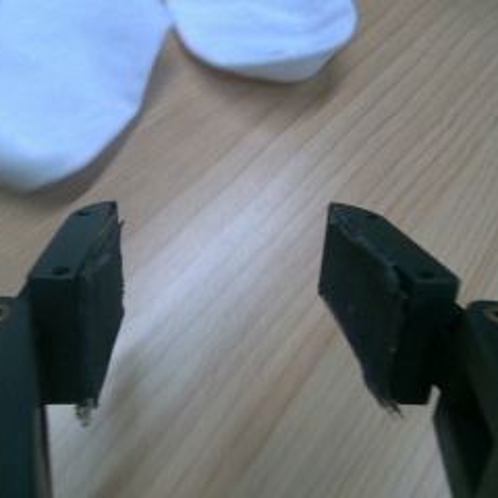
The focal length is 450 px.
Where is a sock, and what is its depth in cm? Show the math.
Position in the image: (270, 40)
Endpoints: (183, 41), (345, 41)
Apparent size = 345 - 183 = 162 px
Real size ≈ 7.2 cm
Depth = focal length × real size / apparent size = 450 × 7.2 / 162 = 20.0 cm
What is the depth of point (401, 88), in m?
0.208
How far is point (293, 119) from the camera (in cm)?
19.3
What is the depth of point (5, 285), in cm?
14.7
